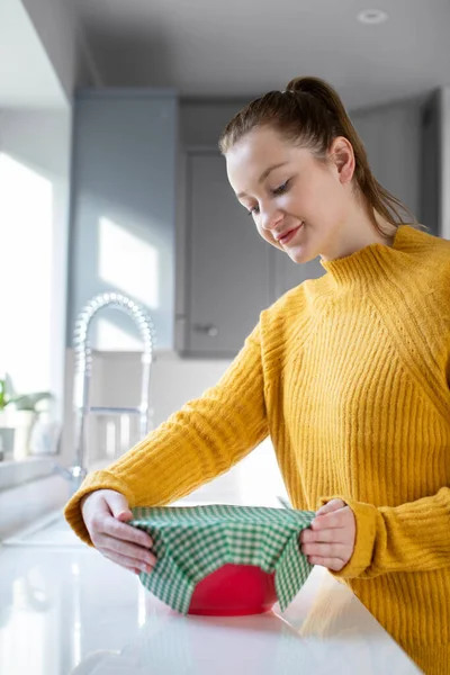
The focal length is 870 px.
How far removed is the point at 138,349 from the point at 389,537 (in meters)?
2.15

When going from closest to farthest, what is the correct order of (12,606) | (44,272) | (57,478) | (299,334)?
(12,606) < (299,334) < (57,478) < (44,272)

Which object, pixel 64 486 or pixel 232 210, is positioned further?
pixel 232 210

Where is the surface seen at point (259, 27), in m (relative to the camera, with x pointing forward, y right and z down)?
(3.02, 0.12, -1.08)

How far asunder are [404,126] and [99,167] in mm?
1309

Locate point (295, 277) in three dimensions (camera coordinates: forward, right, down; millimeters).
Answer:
(3416, 276, -236)

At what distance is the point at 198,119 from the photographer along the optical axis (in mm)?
3537

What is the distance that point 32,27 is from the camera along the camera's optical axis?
238 centimetres

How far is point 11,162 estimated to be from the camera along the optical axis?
9.79 feet

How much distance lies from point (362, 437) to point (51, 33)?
6.80 feet

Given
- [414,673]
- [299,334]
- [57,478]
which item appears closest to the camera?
[414,673]

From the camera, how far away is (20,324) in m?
2.93

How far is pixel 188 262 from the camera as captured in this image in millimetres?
3471

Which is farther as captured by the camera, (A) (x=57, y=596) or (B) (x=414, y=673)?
(A) (x=57, y=596)

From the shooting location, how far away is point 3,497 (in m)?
1.90

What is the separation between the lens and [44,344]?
2.92m

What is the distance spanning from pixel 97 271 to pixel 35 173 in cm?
40

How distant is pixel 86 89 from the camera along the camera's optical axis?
303 centimetres

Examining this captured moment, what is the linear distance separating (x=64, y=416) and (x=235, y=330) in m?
0.80

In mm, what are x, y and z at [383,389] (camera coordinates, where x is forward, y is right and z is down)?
(948, 172, 57)

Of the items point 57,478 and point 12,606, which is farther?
point 57,478

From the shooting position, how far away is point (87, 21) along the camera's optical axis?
2996mm

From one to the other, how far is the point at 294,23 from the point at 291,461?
227 cm
